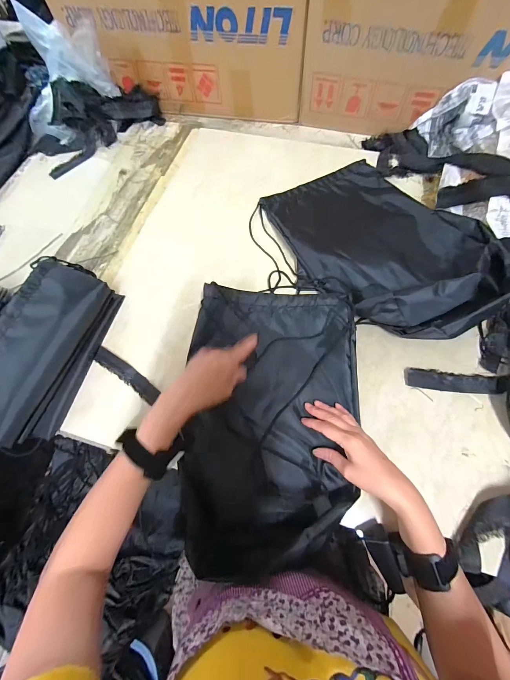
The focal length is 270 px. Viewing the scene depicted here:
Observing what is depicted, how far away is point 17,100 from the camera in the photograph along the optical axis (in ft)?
2.502

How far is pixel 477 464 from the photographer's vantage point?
15.80 inches

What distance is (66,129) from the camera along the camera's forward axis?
0.708m

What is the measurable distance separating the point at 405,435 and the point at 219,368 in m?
0.305

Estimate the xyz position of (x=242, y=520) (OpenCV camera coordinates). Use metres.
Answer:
(-0.018, 0.251, 0.379)

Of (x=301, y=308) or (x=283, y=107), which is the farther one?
(x=283, y=107)

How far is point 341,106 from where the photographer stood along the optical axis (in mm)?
660

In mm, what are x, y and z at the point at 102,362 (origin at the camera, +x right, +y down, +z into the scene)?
(-265, 38, 474)

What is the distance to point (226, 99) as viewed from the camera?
27.57 inches

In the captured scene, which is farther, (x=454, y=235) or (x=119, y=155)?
(x=119, y=155)

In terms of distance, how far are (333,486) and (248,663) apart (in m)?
0.225

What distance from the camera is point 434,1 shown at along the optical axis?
0.465 metres

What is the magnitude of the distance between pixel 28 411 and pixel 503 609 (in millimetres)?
702

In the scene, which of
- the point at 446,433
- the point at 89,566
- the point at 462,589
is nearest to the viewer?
the point at 89,566

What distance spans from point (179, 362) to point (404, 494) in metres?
0.372

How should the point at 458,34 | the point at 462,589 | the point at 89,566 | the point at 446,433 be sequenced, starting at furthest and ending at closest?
the point at 458,34
the point at 446,433
the point at 462,589
the point at 89,566

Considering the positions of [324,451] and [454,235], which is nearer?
[324,451]

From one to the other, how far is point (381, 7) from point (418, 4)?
2.39 inches

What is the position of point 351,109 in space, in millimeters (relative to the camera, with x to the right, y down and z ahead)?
(232, -556, 659)

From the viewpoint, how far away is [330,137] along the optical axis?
688mm

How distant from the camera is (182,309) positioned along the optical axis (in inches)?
19.93

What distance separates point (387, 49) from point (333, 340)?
60.0 cm

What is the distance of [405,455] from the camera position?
1.336ft
